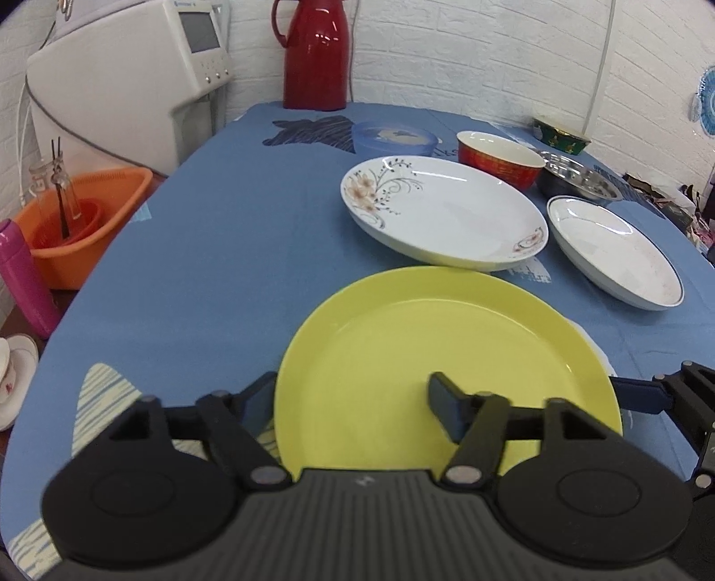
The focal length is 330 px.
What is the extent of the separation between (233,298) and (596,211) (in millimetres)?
387

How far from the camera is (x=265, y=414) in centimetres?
12.0

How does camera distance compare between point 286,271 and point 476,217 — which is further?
point 476,217

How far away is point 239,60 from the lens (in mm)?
579

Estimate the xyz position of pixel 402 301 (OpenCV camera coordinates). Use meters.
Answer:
(0.019, 0.002, 0.191)

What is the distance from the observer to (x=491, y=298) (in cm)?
19.3

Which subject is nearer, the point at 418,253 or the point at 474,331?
the point at 474,331

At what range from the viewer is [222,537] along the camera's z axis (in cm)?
4.1

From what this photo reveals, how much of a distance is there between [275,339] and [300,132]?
0.393 m

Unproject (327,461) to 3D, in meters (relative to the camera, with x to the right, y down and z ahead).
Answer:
(-0.017, 0.068, 0.126)

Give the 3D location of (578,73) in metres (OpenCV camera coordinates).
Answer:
(0.563, -0.604, 0.610)

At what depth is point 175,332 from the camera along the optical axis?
0.175m

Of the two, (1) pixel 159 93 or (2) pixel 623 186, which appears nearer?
(1) pixel 159 93

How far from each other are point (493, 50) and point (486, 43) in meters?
0.027

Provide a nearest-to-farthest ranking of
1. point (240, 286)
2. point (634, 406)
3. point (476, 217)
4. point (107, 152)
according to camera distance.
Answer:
point (634, 406) → point (240, 286) → point (476, 217) → point (107, 152)

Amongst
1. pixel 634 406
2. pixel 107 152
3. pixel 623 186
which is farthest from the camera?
pixel 623 186

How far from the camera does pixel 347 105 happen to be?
645mm

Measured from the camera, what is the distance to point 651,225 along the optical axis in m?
0.404

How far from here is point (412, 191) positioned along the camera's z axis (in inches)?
12.42

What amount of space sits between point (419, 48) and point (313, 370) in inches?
30.10

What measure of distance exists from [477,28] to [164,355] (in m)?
0.855

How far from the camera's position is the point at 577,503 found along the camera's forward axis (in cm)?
4.5

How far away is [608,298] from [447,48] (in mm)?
679
